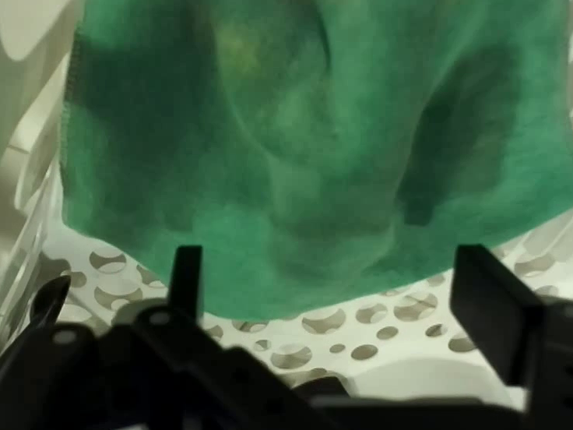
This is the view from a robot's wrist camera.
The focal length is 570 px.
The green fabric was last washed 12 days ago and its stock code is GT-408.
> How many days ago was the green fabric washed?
The green fabric was last washed 12 days ago.
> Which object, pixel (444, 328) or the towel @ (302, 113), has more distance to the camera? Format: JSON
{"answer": "pixel (444, 328)"}
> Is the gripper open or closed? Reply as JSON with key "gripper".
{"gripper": "open"}
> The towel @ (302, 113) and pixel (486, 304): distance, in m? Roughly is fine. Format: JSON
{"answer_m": 0.08}
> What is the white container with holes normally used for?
It is normally used for holding or carrying things such as laundry.
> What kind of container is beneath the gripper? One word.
Basket
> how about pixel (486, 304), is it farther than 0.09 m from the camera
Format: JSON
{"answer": true}
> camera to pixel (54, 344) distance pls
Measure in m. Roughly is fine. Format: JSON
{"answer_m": 0.10}
